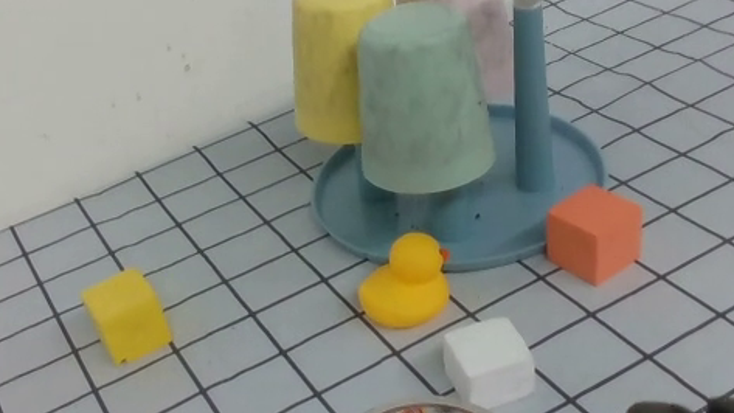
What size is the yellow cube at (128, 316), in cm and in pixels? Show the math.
Actual size ≈ 4.7 cm
Edge pixels: (109, 277), (146, 352)
Apparent size = √((146 − 109)² + (352 − 277)²) = 84 px
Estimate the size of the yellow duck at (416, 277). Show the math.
Actual size ≈ 5.3 cm
Edge pixels: (380, 323), (441, 246)
Apparent size = √((441 − 380)² + (323 − 246)²) = 98 px
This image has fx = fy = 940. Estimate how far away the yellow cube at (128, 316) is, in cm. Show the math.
Distance = focal length × actual size / apparent size = 940 × 4.7 / 84 = 52.6 cm
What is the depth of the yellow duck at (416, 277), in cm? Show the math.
Distance = focal length × actual size / apparent size = 940 × 5.3 / 98 = 50.8 cm
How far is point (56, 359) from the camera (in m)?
0.542
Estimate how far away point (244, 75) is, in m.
0.727
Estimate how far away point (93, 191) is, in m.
0.694
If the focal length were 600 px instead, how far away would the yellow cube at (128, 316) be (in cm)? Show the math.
Distance = focal length × actual size / apparent size = 600 × 4.7 / 84 = 33.6 cm
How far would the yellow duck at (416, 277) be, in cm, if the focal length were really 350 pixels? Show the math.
Distance = focal length × actual size / apparent size = 350 × 5.3 / 98 = 18.9 cm
